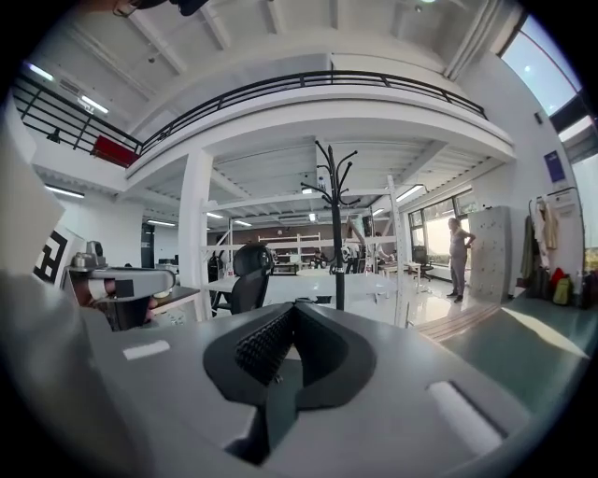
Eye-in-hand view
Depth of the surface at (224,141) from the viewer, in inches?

roughly 51.8in

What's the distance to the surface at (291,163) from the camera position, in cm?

roughly 232.6cm

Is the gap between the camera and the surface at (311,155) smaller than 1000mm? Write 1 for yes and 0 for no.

0

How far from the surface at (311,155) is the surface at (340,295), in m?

roughly 2.124m

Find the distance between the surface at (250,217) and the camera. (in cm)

roughly 191.3cm

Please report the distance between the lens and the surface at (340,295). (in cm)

roughly 74.0cm

